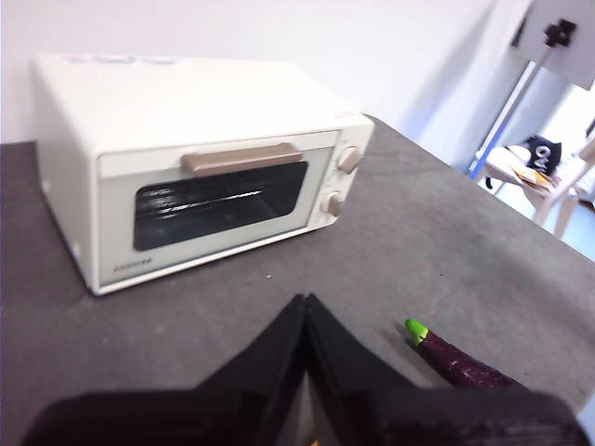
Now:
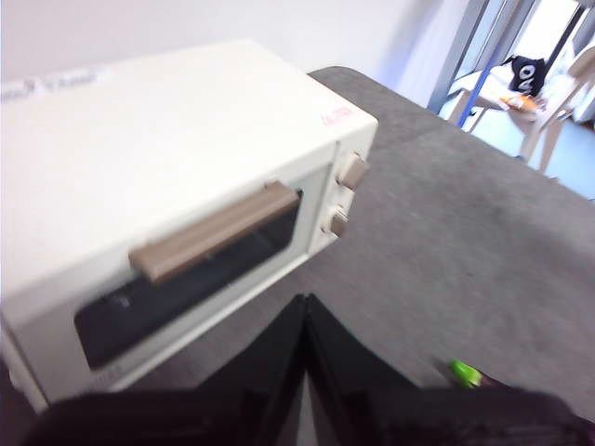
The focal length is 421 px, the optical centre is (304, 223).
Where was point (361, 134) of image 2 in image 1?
[359, 129]
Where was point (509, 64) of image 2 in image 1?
[527, 144]
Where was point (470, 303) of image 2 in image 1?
[437, 293]
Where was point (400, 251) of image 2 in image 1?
[385, 247]
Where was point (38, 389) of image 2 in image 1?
[98, 246]
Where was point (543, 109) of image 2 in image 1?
[555, 186]
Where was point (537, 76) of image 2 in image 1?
[553, 158]
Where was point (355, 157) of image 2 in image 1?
[353, 149]
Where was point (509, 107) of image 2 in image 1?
[522, 181]
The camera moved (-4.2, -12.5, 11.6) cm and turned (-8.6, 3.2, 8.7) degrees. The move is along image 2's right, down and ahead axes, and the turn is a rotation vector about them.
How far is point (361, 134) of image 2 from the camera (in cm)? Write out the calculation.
In image 1: (359, 129)
Lens distortion: small
Without the rotation = (359, 129) rotated by (8.6, -3.2, -8.7) degrees = (317, 55)
Parallax in y = 55 - 134 = -79 px
Pixels from centre = 55 - 223 = -168 px
Depth = (focal length * move down - pixels from centre * move ahead) / parallax = (421 * (-12.5) - (-168) * 11.6) / (-79) = (-5262.5 - (-1948.8)) / (-79) = -3313.7 / (-79) = 41.9 cm
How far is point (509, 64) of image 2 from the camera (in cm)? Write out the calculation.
In image 1: (527, 144)
Lens distortion: small
Without the rotation = (527, 144) rotated by (8.6, -3.2, -8.7) degrees = (488, 47)
Parallax in x = 488 - 509 = -21 px
Pixels from centre = 488 - 304 = 184 px
Depth = (focal length * move right - pixels from centre * move ahead) / parallax = (421 * (-4.2) - 184 * 11.6) / (-21) = (-1768.2 - 2134.4) / (-21) = -3902.6 / (-21) = 185.8 cm
